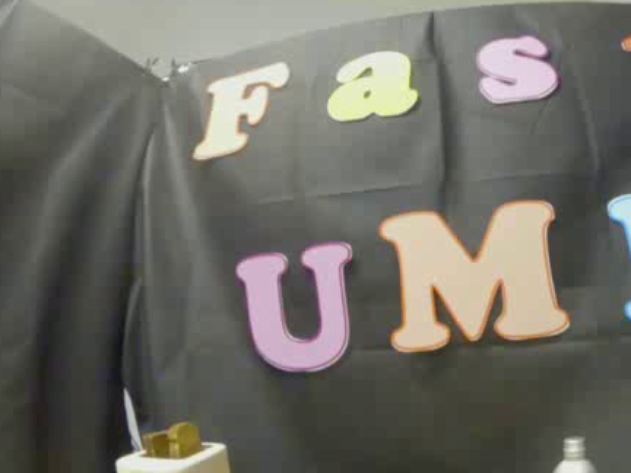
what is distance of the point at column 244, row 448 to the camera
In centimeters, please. 93.7 cm
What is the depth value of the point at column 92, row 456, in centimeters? 94.5 cm
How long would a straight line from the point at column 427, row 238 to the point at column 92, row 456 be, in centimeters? 95.4 cm
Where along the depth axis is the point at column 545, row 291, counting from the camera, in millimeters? 759 mm
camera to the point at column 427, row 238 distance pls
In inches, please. 35.3 in
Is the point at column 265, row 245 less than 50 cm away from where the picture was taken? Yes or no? no
